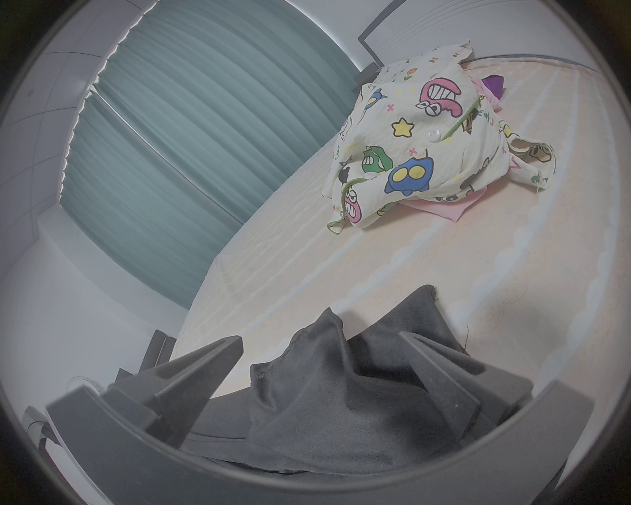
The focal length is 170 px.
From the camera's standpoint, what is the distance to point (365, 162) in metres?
0.188

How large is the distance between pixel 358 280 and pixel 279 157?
1.420 meters

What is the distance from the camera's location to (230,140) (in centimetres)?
113.2

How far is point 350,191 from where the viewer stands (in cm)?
18.3

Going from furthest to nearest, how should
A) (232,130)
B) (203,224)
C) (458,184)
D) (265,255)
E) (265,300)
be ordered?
(203,224) > (232,130) > (265,255) > (265,300) > (458,184)

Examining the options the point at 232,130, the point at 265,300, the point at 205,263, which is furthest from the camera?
the point at 205,263

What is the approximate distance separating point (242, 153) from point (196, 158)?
0.407 m

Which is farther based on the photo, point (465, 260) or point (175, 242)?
point (175, 242)

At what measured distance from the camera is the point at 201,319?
1.742 ft

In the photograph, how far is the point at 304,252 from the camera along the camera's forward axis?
0.302 m

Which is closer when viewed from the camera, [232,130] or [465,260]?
[465,260]

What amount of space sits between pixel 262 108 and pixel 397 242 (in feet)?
4.935

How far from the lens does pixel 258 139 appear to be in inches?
46.33

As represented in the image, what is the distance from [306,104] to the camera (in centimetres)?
109.3

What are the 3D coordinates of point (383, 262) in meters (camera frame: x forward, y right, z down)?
(0.173, 0.072, 0.010)

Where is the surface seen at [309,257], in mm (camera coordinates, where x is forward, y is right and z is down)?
(280, -11, 7)

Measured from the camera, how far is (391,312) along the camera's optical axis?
12.3cm

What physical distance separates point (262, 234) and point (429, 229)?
1.743 ft

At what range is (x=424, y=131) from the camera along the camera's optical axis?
12.5cm

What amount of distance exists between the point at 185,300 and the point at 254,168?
1929 mm

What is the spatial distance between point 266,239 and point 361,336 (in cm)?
44.8

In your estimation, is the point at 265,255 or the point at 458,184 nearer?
the point at 458,184

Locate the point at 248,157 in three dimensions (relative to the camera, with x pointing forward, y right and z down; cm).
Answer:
(123.7, -55.4, -78.5)
